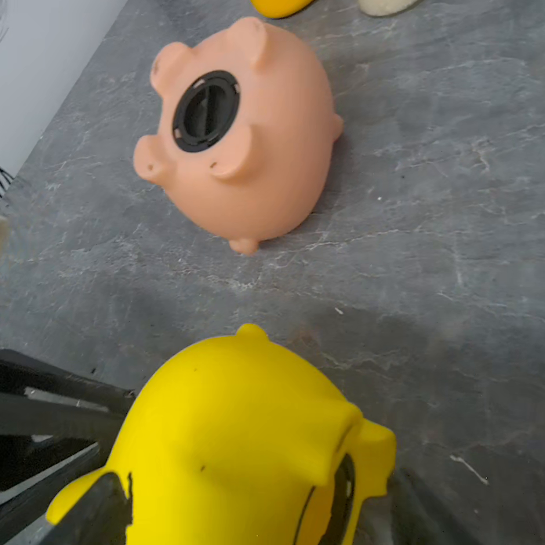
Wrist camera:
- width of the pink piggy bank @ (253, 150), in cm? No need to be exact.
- 11 cm
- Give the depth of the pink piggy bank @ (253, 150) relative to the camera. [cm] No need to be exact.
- 18 cm
